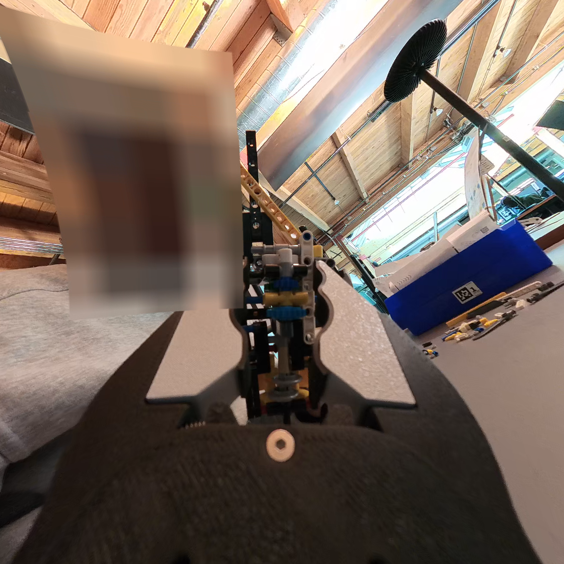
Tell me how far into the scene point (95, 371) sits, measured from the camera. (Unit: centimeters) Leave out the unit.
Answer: 19.1
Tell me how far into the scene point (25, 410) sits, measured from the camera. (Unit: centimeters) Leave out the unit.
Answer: 15.6
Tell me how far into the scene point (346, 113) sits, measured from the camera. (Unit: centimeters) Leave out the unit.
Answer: 231.4
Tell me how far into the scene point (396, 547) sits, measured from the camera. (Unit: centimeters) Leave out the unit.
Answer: 3.8
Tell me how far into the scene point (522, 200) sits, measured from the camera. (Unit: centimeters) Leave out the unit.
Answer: 368.8
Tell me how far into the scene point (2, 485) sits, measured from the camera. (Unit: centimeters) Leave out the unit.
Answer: 15.5
